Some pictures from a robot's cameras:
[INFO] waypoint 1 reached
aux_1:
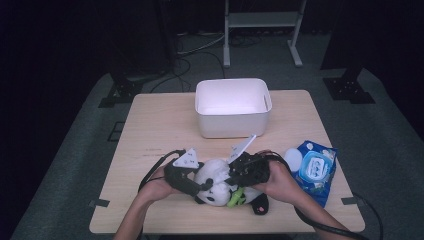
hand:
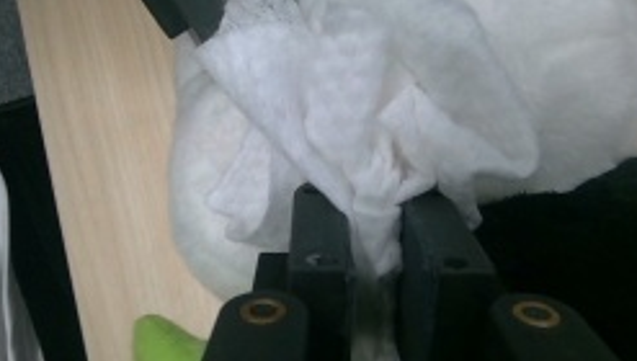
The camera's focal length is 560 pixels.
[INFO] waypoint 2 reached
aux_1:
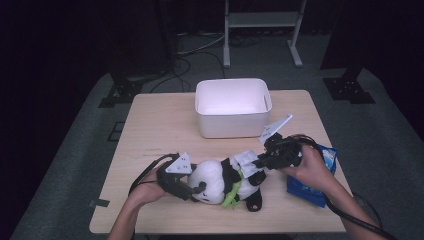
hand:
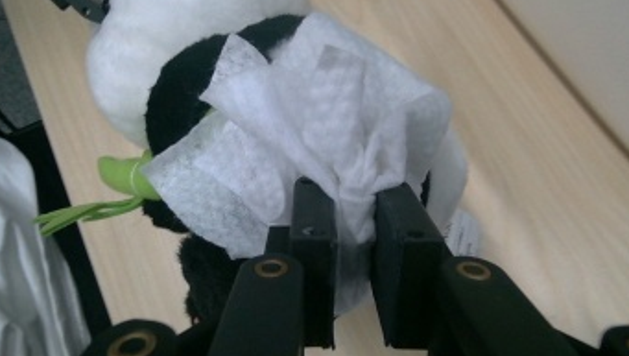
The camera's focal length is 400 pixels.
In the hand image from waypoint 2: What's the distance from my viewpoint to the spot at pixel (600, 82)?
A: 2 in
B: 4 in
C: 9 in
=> C: 9 in
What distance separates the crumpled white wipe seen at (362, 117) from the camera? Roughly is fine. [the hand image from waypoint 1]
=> 4 in
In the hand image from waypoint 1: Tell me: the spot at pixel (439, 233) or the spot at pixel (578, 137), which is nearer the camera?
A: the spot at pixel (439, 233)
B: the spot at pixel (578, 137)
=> A: the spot at pixel (439, 233)
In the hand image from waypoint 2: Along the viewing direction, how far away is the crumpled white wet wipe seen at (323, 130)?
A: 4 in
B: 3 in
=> A: 4 in
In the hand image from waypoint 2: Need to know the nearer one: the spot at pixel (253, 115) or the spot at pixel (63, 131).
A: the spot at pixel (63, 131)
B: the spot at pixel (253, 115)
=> B: the spot at pixel (253, 115)
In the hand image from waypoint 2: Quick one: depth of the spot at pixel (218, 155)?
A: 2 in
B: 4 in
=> B: 4 in
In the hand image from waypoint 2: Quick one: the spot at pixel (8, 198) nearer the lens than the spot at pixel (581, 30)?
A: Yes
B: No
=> B: No
